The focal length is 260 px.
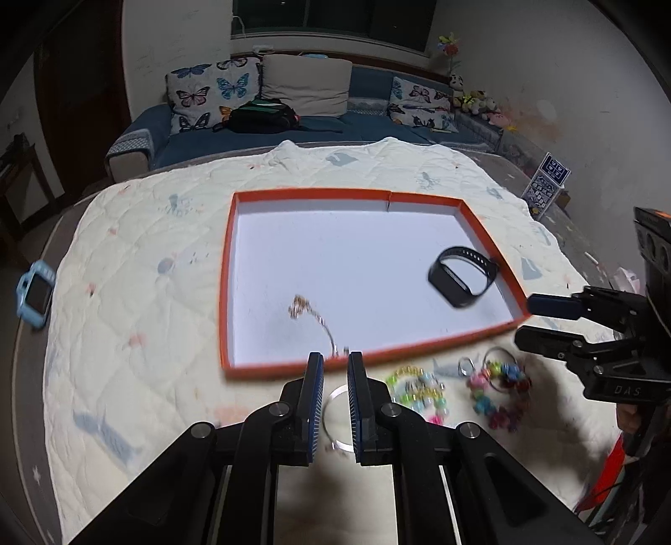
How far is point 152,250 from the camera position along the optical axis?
0.231m

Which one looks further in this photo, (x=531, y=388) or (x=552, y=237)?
(x=552, y=237)

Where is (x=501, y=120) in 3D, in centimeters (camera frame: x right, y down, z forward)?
(134.2, -139.4, 142.1)

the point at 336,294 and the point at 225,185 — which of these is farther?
the point at 225,185

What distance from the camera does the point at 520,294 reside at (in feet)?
0.771

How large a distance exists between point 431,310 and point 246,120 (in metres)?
1.426

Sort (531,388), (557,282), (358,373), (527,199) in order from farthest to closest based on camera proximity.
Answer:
(527,199) → (557,282) → (531,388) → (358,373)

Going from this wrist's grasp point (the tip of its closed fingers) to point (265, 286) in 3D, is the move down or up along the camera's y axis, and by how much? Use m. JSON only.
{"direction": "up", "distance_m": 0.039}

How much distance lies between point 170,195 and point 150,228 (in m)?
0.069

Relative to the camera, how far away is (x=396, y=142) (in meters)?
0.426

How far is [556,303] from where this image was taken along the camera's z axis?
0.514 feet

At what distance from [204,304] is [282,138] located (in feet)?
4.053

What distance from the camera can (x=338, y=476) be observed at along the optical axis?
0.474ft

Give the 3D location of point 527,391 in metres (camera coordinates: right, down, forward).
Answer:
(0.182, 0.095, 0.182)

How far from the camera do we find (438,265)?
0.238 metres

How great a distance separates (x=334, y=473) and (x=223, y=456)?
117mm

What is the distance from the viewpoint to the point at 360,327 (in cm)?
21.3

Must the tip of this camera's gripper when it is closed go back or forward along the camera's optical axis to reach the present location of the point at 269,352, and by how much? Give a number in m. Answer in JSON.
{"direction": "forward", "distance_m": 0.058}

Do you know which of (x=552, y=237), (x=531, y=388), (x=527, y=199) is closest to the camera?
(x=531, y=388)

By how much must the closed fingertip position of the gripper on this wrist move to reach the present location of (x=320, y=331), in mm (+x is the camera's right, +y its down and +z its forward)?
(-13, -3, 75)

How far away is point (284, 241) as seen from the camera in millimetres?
255

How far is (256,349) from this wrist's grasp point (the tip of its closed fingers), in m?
0.085

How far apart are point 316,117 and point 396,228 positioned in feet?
5.015

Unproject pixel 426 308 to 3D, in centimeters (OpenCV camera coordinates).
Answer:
(8.6, 1.6, 23.5)

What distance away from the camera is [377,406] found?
84mm

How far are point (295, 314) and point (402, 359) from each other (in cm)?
9.7

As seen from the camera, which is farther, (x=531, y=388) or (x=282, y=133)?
(x=282, y=133)
